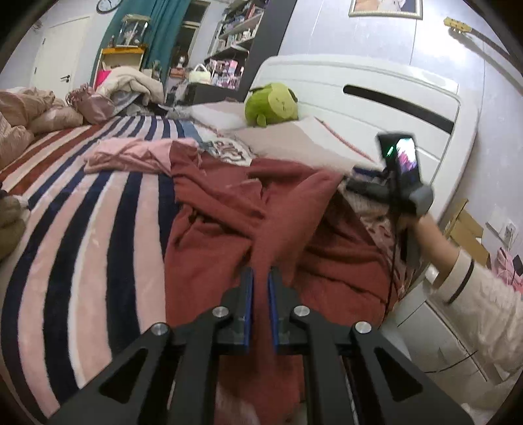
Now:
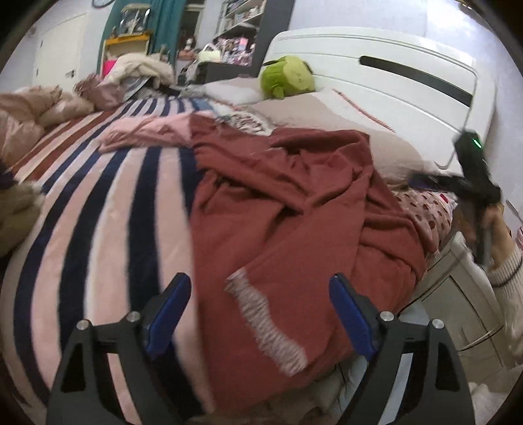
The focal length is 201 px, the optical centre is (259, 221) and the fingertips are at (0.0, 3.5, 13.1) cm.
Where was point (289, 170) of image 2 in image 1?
[262, 206]
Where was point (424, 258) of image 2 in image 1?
[394, 289]
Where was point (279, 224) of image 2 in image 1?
[247, 261]
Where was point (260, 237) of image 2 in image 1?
[229, 274]
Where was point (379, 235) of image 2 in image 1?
[347, 269]
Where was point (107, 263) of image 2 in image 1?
[88, 288]
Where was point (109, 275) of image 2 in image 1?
[90, 300]
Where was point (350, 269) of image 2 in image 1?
[313, 303]
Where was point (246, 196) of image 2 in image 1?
[218, 232]
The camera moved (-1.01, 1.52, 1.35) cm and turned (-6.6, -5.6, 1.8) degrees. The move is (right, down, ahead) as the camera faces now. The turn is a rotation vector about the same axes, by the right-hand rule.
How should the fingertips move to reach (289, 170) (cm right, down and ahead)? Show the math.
In image 1: (262, 206)
Lens distortion: too large to triangulate
Depth ≈ 27.0 cm
Right of the camera ≈ 4.1 cm
Down from the camera ≈ -7.0 cm
Offset = (right, down, depth) − fingertips = (4.1, -7.0, 27.0) − (0.0, 3.5, 13.1) = (4.1, -10.5, 13.9) cm
Between the fingers? no
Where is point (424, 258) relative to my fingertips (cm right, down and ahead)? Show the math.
In image 1: (394, 289)
Lens distortion: too large to triangulate
Depth ≈ 22.3 cm
Right of the camera ≈ 24.7 cm
Down from the camera ≈ 5.7 cm
Offset = (right, down, depth) − fingertips = (24.7, 5.7, 22.3) − (0.0, 3.5, 13.1) = (24.7, 2.2, 9.2) cm
Between the fingers? no
